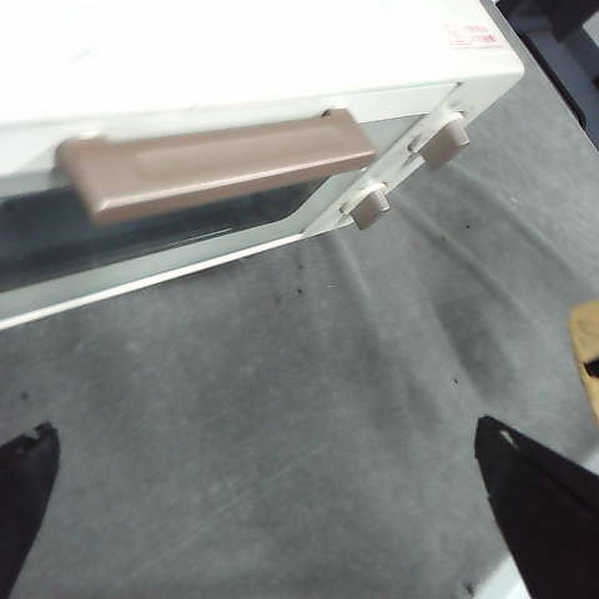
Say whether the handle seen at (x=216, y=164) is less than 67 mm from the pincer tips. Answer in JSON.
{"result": false}
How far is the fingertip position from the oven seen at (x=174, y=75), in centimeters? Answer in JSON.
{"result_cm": 13.4}
